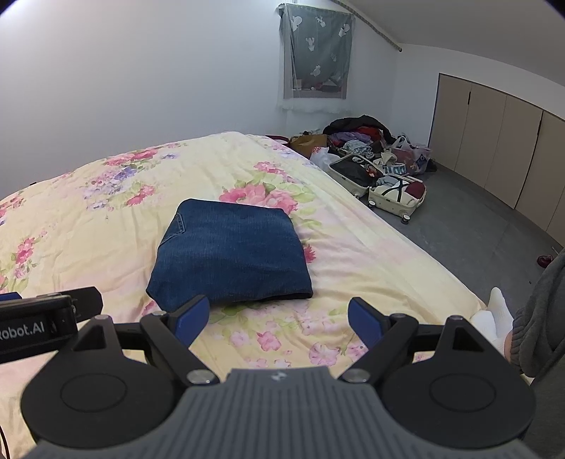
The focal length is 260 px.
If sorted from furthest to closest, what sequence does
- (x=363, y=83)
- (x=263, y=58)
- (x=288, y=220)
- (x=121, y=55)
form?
(x=363, y=83), (x=263, y=58), (x=121, y=55), (x=288, y=220)

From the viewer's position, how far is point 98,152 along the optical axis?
1.921 metres

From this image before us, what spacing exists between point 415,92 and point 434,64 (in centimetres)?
52.2

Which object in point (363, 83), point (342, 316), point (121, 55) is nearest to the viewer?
point (342, 316)

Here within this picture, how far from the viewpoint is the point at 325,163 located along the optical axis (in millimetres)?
2294

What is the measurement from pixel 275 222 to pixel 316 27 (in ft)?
9.329

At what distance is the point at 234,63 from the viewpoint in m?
2.129

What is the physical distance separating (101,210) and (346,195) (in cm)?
81.8

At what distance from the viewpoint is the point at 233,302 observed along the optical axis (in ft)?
1.464

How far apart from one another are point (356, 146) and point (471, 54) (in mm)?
1989

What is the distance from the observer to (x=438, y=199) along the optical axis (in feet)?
7.757

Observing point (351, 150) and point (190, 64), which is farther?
point (351, 150)

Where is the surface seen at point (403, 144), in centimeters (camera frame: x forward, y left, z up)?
(260.3, -138.1, 102.4)

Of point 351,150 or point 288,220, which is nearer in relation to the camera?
point 288,220

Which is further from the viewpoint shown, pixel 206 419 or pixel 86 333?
pixel 86 333

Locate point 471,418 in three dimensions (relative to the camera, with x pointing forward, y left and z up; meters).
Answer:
(0.035, -0.041, -0.039)

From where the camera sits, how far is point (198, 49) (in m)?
1.892

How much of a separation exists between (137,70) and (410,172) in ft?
9.457

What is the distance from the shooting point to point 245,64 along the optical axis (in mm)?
2186

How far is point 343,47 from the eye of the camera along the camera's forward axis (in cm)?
249.5

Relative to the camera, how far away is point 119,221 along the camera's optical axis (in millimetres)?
645

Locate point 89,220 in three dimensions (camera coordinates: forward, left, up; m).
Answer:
(0.648, 0.565, 0.051)

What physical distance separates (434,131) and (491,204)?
3.904ft
